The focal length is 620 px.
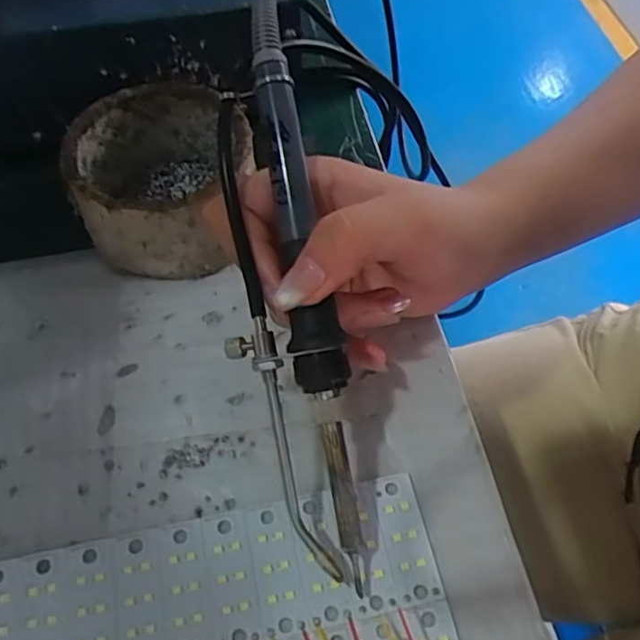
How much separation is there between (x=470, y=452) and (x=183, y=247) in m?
0.150

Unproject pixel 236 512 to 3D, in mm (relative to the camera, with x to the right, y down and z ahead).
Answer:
(-31, 72, 235)

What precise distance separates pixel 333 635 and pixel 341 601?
0.036 ft

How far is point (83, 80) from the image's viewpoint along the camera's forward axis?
0.306 metres

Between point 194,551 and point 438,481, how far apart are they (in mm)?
95

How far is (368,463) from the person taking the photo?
246 millimetres

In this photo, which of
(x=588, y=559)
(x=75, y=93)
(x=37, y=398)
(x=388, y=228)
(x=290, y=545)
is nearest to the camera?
(x=388, y=228)

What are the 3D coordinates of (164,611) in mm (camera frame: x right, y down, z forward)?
(-54, 100, 216)

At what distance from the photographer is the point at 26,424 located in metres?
0.252

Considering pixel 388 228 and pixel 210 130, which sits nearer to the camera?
pixel 388 228

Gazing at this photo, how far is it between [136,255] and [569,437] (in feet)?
0.942

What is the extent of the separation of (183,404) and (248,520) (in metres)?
0.056

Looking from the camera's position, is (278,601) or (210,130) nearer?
(278,601)

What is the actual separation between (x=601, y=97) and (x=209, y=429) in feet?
0.837

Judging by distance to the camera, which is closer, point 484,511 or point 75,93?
point 484,511

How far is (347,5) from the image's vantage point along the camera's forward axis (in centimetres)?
41.7

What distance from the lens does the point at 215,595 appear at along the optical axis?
0.720ft

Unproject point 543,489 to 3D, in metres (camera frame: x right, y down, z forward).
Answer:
(0.140, 0.106, 0.389)

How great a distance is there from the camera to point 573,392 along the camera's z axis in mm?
411

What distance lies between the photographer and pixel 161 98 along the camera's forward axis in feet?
0.977

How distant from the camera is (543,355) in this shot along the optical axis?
43.9 cm

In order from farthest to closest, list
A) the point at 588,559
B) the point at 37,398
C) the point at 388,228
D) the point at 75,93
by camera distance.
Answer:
the point at 588,559
the point at 75,93
the point at 37,398
the point at 388,228

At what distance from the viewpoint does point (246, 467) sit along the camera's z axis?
9.65 inches
